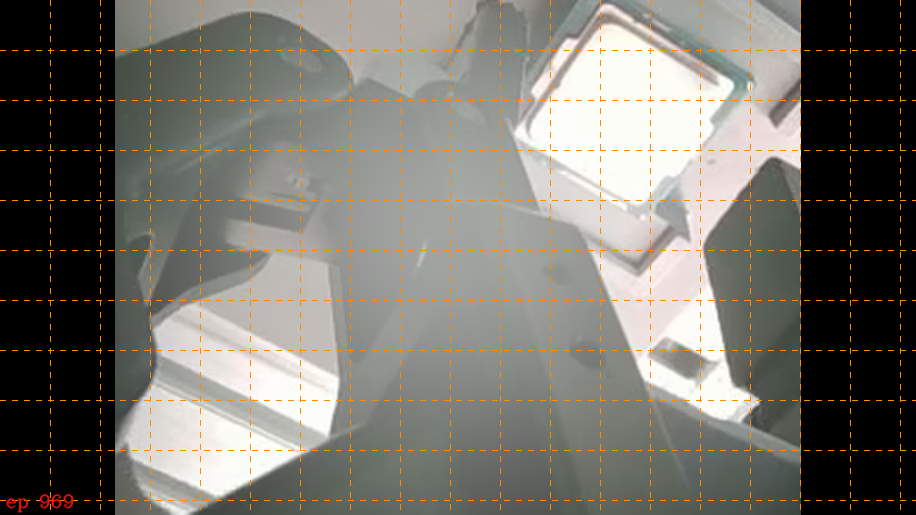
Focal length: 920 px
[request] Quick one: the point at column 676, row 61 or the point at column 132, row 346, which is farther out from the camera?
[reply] The point at column 676, row 61
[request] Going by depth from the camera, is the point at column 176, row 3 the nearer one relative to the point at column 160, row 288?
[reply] No
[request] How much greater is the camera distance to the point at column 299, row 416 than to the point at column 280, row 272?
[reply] About 3.6 centimetres
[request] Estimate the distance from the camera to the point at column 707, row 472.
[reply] About 8.4 centimetres
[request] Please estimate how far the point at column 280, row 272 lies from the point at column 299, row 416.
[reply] About 5.3 centimetres
